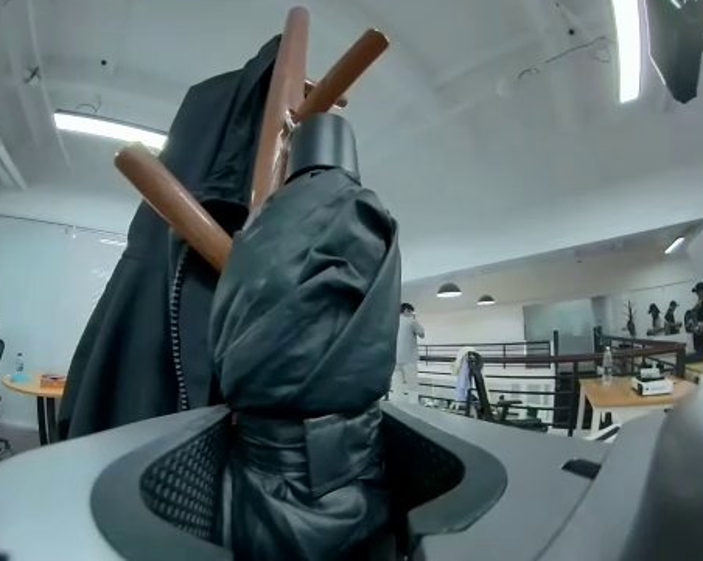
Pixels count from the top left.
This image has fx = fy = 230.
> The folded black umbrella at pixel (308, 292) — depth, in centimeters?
8.0 cm
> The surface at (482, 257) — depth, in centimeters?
309.4 cm
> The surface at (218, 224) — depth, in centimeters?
11.6 cm
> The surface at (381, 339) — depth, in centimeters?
9.0 cm
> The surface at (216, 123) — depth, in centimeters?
19.6 cm
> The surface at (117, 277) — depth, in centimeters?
14.2 cm
